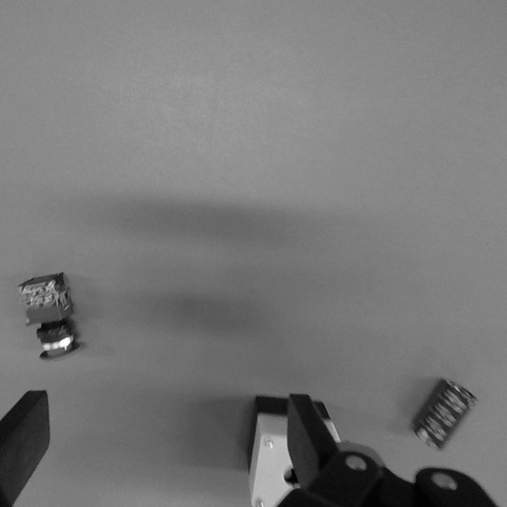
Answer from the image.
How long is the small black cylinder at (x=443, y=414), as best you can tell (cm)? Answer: 6.7 cm
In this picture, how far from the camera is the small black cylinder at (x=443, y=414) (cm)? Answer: 38.8 cm
